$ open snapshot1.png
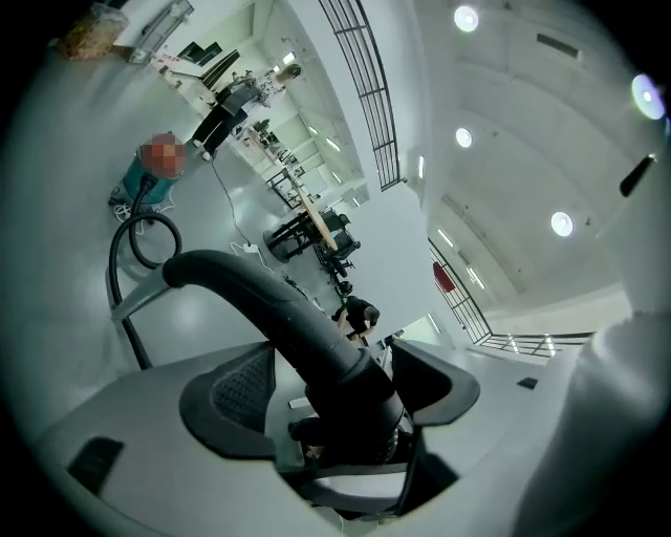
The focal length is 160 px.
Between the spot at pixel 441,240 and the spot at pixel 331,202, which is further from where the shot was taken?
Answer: spot at pixel 441,240
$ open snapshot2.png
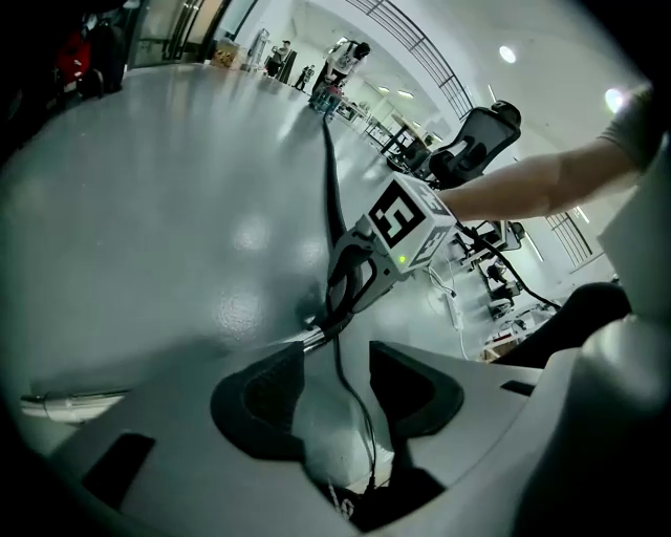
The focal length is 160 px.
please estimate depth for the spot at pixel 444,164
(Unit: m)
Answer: 0.96
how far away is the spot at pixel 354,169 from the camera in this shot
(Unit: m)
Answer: 1.02
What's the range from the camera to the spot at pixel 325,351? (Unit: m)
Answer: 0.28
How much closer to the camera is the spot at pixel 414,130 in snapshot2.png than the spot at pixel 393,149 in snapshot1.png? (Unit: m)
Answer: 1.93
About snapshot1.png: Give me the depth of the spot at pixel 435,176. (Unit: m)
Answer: 5.58
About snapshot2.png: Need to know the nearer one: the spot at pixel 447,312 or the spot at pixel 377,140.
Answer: spot at pixel 447,312
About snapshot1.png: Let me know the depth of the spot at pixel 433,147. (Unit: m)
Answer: 4.40
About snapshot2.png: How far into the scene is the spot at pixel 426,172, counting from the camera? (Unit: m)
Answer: 4.03
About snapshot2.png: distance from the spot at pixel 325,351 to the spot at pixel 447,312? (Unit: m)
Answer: 0.76
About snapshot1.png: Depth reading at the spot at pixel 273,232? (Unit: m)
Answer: 2.46
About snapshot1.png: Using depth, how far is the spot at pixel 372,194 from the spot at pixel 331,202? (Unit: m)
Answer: 1.70
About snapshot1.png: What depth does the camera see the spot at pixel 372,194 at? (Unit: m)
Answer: 5.25
